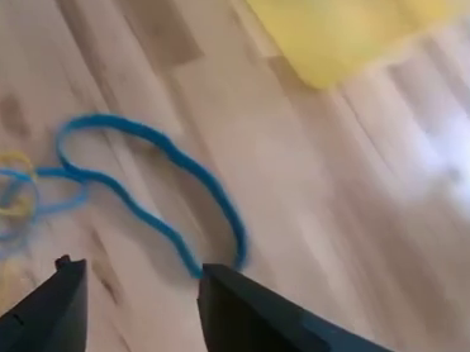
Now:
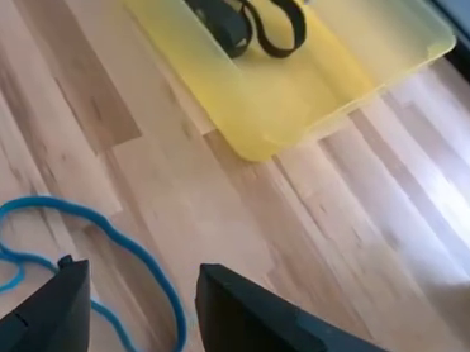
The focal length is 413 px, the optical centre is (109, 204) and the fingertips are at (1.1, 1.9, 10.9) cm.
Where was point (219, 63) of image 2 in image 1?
out of view
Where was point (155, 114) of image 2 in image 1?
[217, 34]
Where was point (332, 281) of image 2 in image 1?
[392, 212]
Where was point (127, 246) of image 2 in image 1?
[187, 167]
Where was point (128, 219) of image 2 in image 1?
[189, 140]
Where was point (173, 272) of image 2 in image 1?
[233, 193]
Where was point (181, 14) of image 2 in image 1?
out of view
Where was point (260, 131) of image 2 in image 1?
[325, 58]
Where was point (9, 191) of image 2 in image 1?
[69, 109]
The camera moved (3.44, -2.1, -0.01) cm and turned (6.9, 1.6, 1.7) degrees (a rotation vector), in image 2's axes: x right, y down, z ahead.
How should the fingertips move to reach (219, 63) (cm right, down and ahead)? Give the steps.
Match in image 1: out of view, so can't triangulate
Depth ~ 29.2 cm
Right of the camera = (x - centre x) * depth / focal length = (219 - 109) * 29.2 / 413 = 7.8 cm
Down from the camera = (y - centre y) * depth / focal length = (63 - 204) * 29.2 / 413 = -10.0 cm
Offset = (right, down, depth) - fingertips = (7.8, -10.0, 29.2) - (1.1, 1.9, 10.9) = (6.7, -11.9, 18.3) cm
Between the fingers? no
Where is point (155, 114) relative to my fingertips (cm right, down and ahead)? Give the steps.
Match in image 1: (217, 34)
Lens distortion: small
Corrected for the turn = (217, 34) rotated by (-6.9, -1.6, -1.7) degrees = (197, 88)
Shift in x = 197 - 155 = 42 px
Pixels from centre = 197 - 109 = 88 px
Depth = (focal length * move right - pixels from centre * move ahead) / shift = (413 * 3.44 - 88 * (-0.01)) / 42 = (1420.72 - (-0.88)) / 42 = 1421.6 / 42 = 33.8 cm
Right of the camera = (x - centre x) * depth / focal length = (155 - 109) * 33.8 / 413 = 3.8 cm
Down from the camera = (y - centre y) * depth / focal length = (114 - 204) * 33.8 / 413 = -7.4 cm
Offset = (right, down, depth) - fingertips = (3.8, -7.4, 33.8) - (1.1, 1.9, 10.9) = (2.7, -9.3, 22.9) cm
Between the fingers? no
